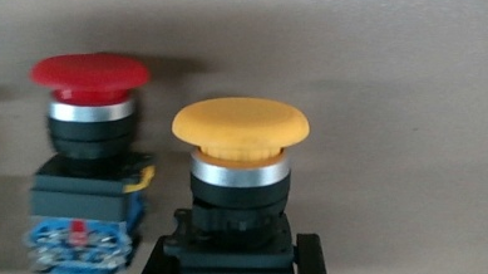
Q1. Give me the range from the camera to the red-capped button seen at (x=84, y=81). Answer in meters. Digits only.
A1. 0.162

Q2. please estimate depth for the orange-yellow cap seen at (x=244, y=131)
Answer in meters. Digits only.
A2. 0.139

